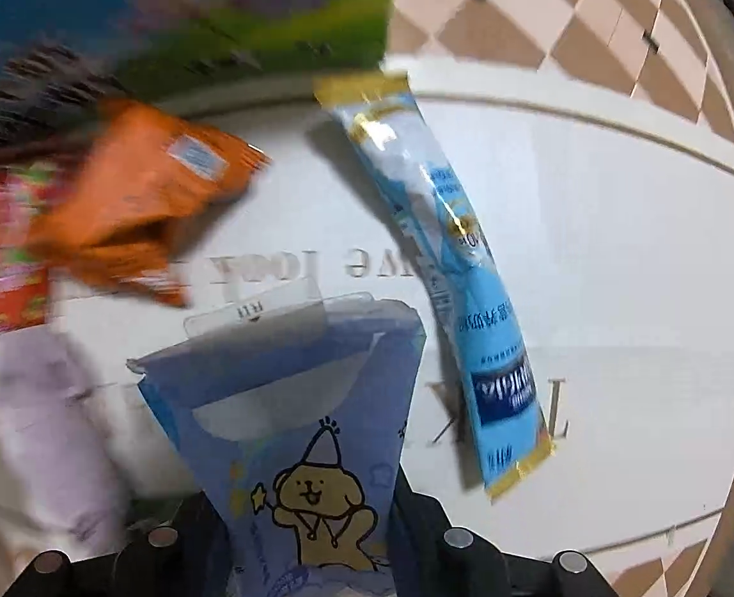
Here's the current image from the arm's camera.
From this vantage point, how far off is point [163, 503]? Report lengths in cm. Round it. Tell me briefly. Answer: Point [163, 503] appears at a camera distance of 11 cm.
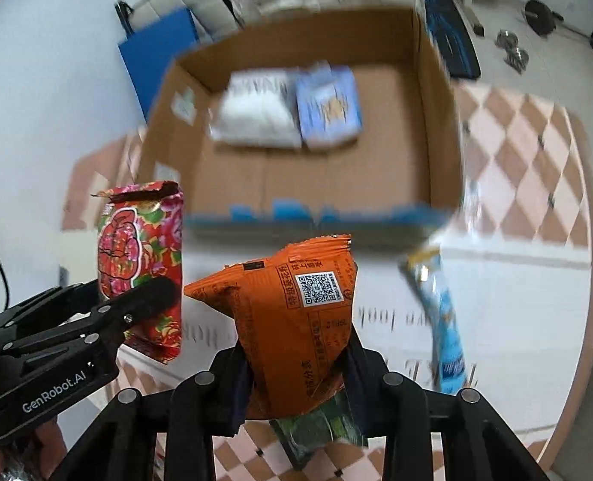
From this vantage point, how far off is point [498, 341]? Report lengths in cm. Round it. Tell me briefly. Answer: Point [498, 341] appears at a camera distance of 23 cm.
